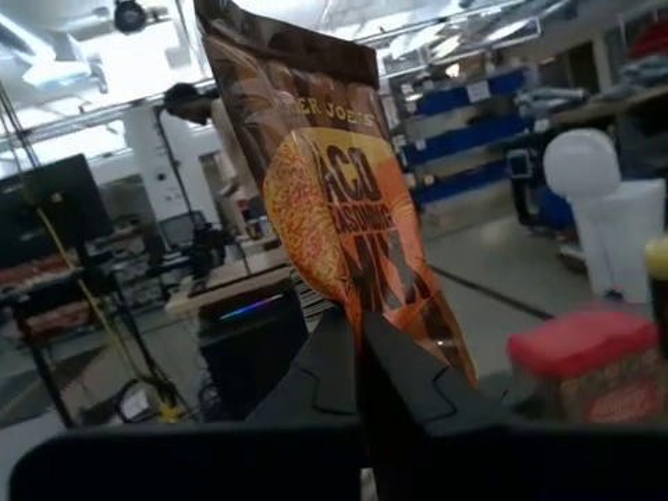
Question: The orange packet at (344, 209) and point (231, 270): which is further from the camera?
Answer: point (231, 270)

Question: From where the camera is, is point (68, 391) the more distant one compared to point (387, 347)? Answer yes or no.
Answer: yes

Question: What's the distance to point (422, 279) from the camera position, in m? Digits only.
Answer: 0.13

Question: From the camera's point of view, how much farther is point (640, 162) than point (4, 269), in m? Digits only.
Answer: 0.69

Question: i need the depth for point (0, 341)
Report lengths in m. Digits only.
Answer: 4.71

